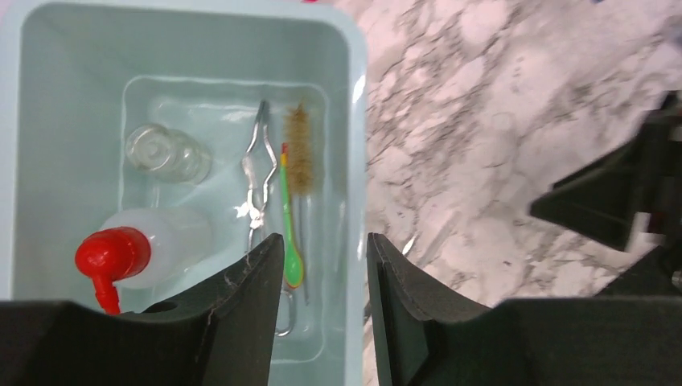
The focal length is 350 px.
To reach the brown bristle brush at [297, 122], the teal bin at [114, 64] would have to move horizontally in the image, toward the right.
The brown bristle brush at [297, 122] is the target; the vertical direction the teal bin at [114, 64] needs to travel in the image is down.
